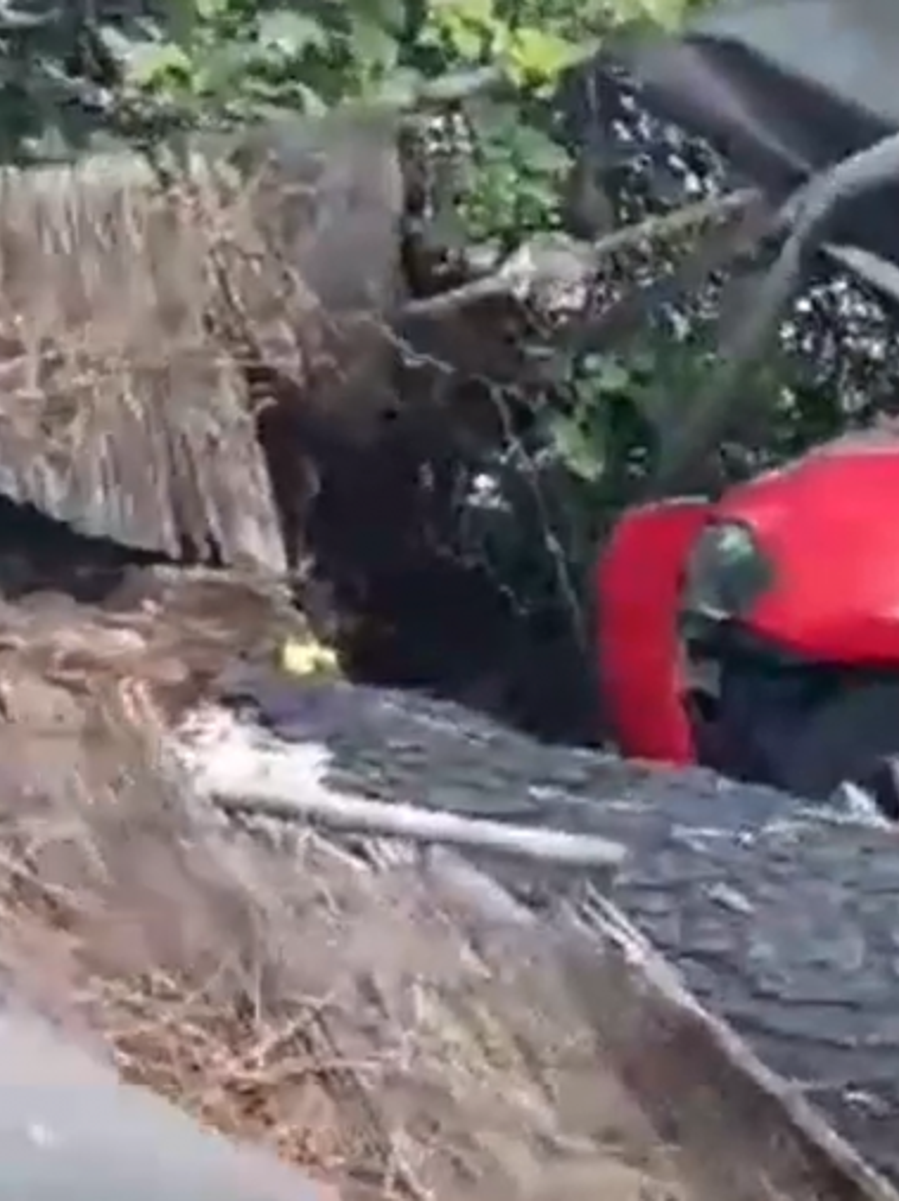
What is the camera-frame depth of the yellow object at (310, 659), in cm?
557.8
